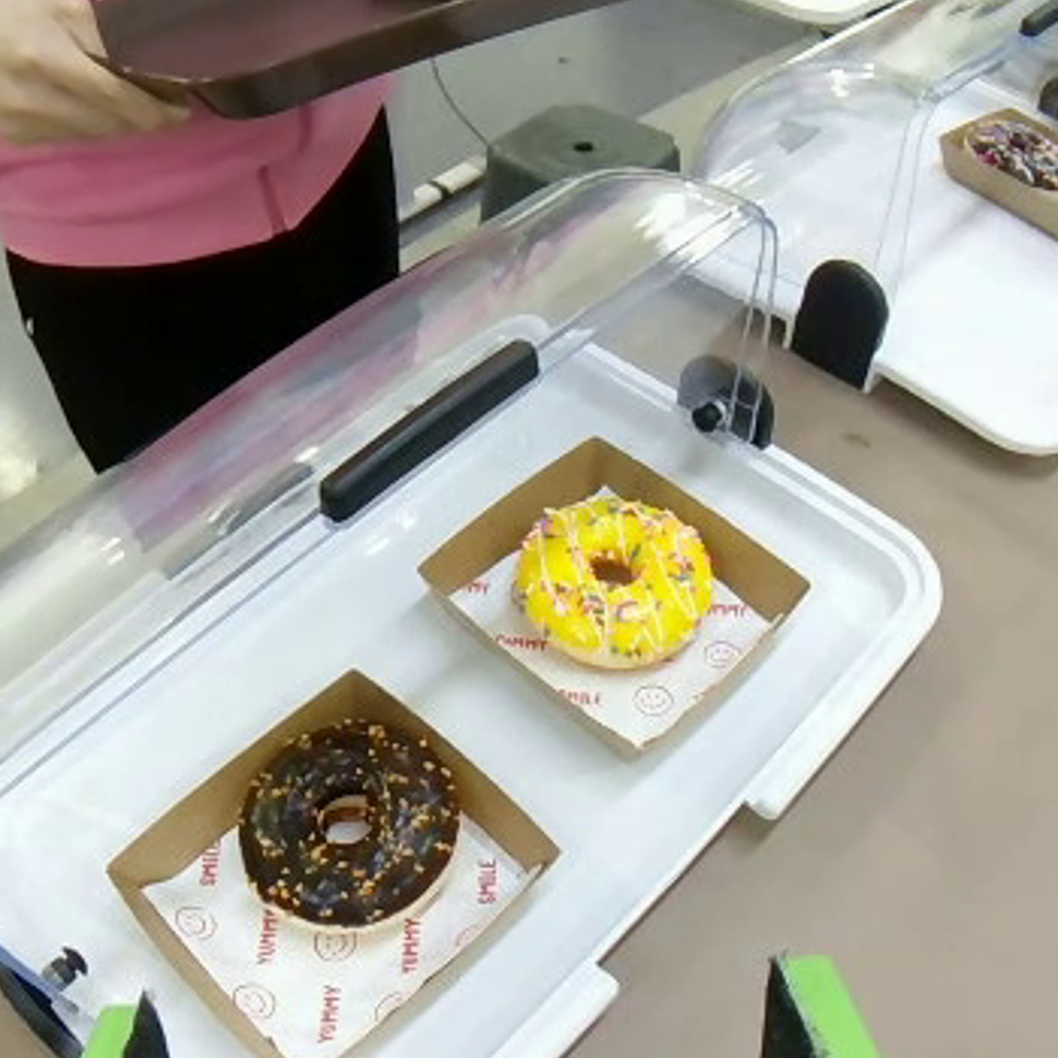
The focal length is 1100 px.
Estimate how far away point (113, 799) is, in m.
0.49
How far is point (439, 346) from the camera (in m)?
0.37
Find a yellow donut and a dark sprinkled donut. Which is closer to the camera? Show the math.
Yellow donut: pixel (615, 575), depth ≈ 52.0 cm
Dark sprinkled donut: pixel (355, 772), depth ≈ 46.3 cm
Depths: 46.3 < 52.0
Answer: dark sprinkled donut
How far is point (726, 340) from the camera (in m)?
0.57
